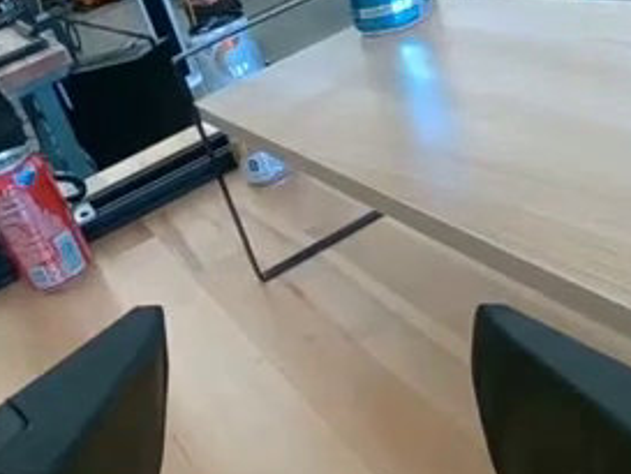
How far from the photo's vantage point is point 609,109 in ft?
1.003

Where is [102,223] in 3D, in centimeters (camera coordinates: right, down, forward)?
(-21.3, -1.4, 73.9)

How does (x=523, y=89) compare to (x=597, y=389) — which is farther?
(x=523, y=89)

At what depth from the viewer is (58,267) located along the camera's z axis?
0.644 meters

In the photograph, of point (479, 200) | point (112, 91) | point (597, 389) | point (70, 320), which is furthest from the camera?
point (112, 91)

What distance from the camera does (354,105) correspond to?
0.402m

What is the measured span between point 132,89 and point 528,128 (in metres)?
2.514

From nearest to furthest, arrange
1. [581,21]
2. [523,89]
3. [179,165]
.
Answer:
[523,89], [581,21], [179,165]

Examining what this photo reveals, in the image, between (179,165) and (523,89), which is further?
(179,165)

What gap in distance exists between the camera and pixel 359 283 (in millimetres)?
530

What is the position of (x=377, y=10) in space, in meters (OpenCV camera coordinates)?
(0.039, -0.146, 0.486)

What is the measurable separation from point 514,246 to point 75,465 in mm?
199

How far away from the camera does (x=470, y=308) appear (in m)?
0.469

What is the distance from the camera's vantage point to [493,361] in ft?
0.326

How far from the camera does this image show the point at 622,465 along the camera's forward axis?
71mm

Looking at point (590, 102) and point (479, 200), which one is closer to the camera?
point (479, 200)

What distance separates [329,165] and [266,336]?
7.64 inches

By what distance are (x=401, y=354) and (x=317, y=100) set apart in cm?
15.6

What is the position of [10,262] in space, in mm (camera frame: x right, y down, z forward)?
(-298, 25, 712)

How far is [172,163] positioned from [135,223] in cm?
9.7

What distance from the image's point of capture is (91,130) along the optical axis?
260.7 cm

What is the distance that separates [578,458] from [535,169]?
0.714ft

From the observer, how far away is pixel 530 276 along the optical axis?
0.241 metres
